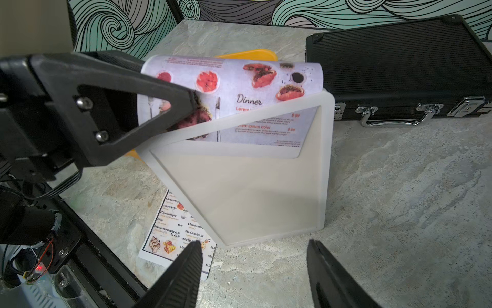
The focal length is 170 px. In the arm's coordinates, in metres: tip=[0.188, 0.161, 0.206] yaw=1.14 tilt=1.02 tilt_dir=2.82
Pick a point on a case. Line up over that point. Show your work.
Case: pixel (399, 66)
Going straight down, the gripper lands at: (273, 260)
Offset right in the image: about 0.254 m
Offset up in the image: about 0.288 m
Image right, in the arm's axes = (cos(yaw), sin(yaw)) = (cos(1.14), sin(1.14)) = (0.418, 0.909)
Image up, in the arm's axes = (-sin(yaw), cos(yaw)) = (-0.909, 0.418)
Move = offset right * image right + offset up * image up = 0.254 * (0.418, 0.909) + 0.288 * (-0.909, 0.418) = (-0.156, 0.351) m
Target = tip + move = (0.188, 0.161) + (-0.156, 0.351) = (0.032, 0.512) m
Length of the move = sqrt((-0.156)^2 + 0.351^2) = 0.384 m
Already lined up (within 0.02 m)? 0.384 >= 0.02, so no
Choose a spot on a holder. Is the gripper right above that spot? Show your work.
Holder: pixel (252, 199)
Going straight down, the gripper lands at: (273, 260)
Offset right in the image: about -0.013 m
Offset up in the image: about 0.055 m
Image right, in the arm's axes = (cos(yaw), sin(yaw)) = (cos(1.14), sin(1.14)) = (0.418, 0.909)
Image up, in the arm's axes = (-sin(yaw), cos(yaw)) = (-0.909, 0.418)
Move = offset right * image right + offset up * image up = -0.013 * (0.418, 0.909) + 0.055 * (-0.909, 0.418) = (-0.055, 0.011) m
Target = tip + move = (0.188, 0.161) + (-0.055, 0.011) = (0.133, 0.172) m
Length of the move = sqrt((-0.055)^2 + 0.011^2) = 0.056 m
Lined up (within 0.02 m)? 0.056 >= 0.02, so no
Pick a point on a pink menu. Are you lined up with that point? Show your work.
Pink menu: pixel (239, 80)
Going straight down, the gripper lands at: (273, 260)
Offset right in the image: about -0.004 m
Offset up in the image: about 0.105 m
Image right, in the arm's axes = (cos(yaw), sin(yaw)) = (cos(1.14), sin(1.14)) = (0.418, 0.909)
Image up, in the arm's axes = (-sin(yaw), cos(yaw)) = (-0.909, 0.418)
Move = offset right * image right + offset up * image up = -0.004 * (0.418, 0.909) + 0.105 * (-0.909, 0.418) = (-0.097, 0.040) m
Target = tip + move = (0.188, 0.161) + (-0.097, 0.040) = (0.091, 0.201) m
Length of the move = sqrt((-0.097)^2 + 0.040^2) = 0.105 m
Lined up (within 0.02 m)? 0.105 >= 0.02, so no
